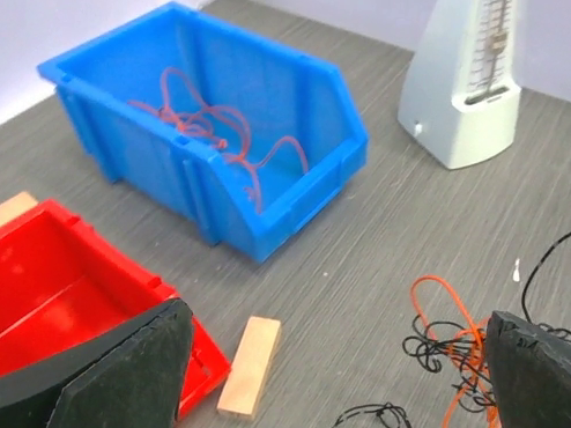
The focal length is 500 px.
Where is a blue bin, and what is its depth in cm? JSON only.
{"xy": [256, 76], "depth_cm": 47.4}
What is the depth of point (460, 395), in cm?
35.9
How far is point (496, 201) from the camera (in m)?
0.485
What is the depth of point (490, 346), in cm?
14.4
